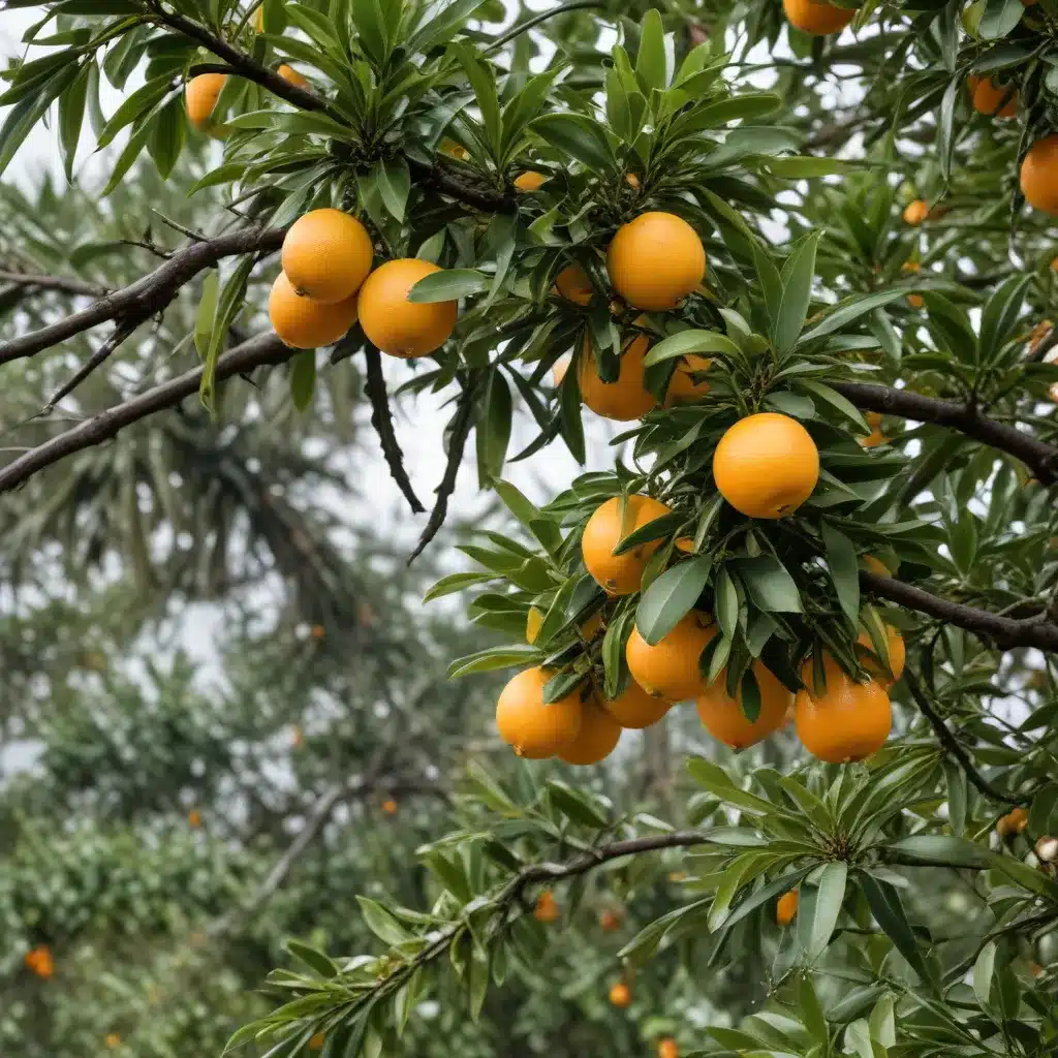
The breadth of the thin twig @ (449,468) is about 0.01m.
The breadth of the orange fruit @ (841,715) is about 0.07m.
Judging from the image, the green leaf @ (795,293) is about 0.09m long.
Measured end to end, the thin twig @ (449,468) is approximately 0.17m.
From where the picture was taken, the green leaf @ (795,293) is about 1.25m away.
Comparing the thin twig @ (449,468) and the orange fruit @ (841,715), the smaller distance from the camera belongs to the orange fruit.
